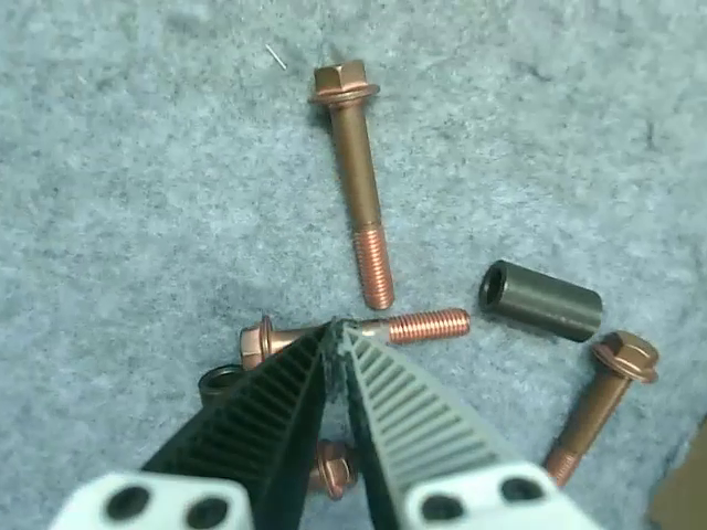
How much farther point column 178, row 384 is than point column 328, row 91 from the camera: 35 mm.
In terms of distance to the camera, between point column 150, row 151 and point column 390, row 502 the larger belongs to point column 150, row 151.
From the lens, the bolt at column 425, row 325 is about 164 mm away.
